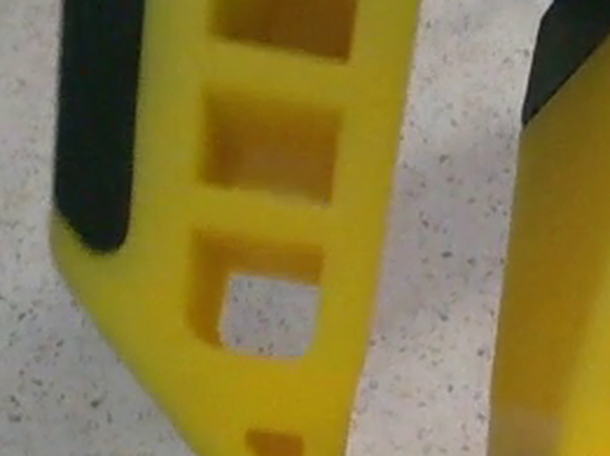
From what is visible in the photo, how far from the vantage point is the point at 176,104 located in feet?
0.224

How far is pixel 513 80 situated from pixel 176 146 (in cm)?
35.4

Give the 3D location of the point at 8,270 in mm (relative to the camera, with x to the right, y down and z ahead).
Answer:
(-125, 19, 399)

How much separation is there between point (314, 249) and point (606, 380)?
26 millimetres

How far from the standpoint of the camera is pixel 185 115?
6.9cm

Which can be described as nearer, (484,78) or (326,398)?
(326,398)

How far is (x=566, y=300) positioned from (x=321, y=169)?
0.97 inches

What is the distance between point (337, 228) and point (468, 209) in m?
0.300

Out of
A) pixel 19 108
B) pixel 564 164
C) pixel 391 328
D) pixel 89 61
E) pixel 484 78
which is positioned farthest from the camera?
pixel 19 108

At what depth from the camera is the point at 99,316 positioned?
7.2 centimetres

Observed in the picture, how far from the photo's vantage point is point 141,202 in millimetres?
70

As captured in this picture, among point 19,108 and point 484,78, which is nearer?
point 484,78

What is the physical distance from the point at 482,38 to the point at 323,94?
1.227 ft

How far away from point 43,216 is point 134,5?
0.362m

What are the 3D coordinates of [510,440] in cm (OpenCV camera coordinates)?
(2.0, 2.1, 8.8)

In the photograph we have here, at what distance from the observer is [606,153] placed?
0.252 feet

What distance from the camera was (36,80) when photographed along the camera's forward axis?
1.564ft

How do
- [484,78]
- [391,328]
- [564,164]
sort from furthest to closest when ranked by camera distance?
[484,78]
[391,328]
[564,164]

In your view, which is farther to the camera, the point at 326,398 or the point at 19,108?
the point at 19,108

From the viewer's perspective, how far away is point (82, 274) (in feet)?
0.235

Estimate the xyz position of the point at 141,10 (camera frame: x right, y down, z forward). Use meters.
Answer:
(-0.011, -0.015, 0.067)

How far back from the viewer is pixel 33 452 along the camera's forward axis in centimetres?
33.7

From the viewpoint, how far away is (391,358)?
0.327m
